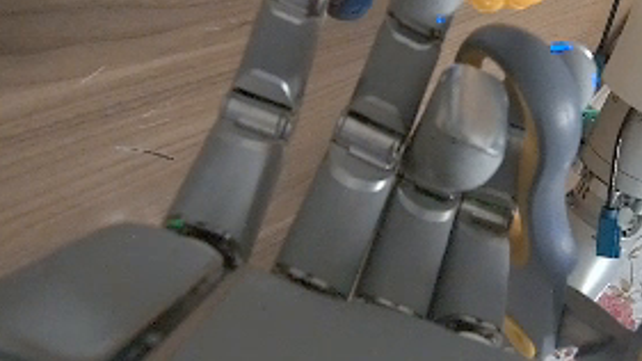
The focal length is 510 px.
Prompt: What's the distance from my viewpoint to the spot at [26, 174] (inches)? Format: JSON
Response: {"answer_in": 12.9}

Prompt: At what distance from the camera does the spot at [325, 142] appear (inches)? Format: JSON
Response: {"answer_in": 17.6}

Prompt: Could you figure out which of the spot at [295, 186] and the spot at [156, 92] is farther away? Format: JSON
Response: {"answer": "spot at [295, 186]"}

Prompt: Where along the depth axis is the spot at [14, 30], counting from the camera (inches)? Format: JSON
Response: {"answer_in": 11.1}

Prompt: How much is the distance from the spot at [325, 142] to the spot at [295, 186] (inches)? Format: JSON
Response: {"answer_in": 1.7}

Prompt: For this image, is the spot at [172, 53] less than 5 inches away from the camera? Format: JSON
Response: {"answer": false}

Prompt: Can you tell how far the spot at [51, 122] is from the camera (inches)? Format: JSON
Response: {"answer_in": 12.5}

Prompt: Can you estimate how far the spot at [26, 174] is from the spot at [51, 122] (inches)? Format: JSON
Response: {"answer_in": 1.3}

